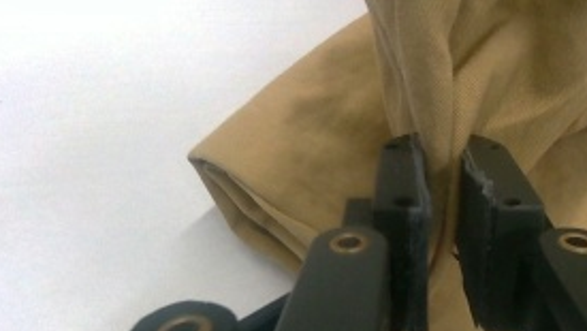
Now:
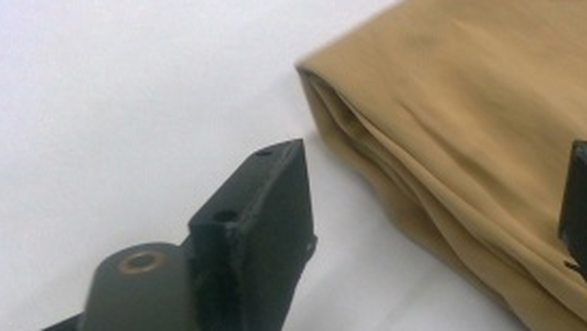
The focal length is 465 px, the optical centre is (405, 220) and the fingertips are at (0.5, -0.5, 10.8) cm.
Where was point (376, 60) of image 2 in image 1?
[268, 134]
